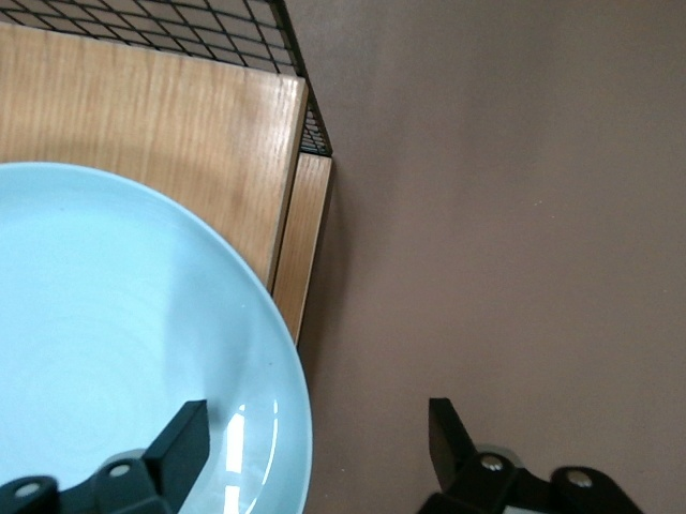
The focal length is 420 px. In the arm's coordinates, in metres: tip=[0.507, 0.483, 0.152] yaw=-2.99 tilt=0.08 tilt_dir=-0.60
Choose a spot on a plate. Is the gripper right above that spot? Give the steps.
Plate: at (134, 315)
Spot straight below the gripper: (318, 409)
Error right in the image ~ -0.068 m
Error up in the image ~ 0.040 m
Image right, in the arm's axes = (cos(yaw), sin(yaw)) = (cos(-2.99), sin(-2.99)) = (-0.989, -0.151)
Image up, in the arm's axes = (-sin(yaw), cos(yaw)) = (0.151, -0.989)
Move = error right * image right + error up * image up = -0.068 * (-0.989, -0.151) + 0.040 * (0.151, -0.989) = (0.073, -0.029) m
New position = tip + move = (0.507, 0.483) + (0.073, -0.029) = (0.580, 0.454) m
Length of the move = sqrt(0.073**2 + (-0.029)**2) = 0.079 m
Lined up (within 0.02 m)? 0.079 >= 0.02, so no
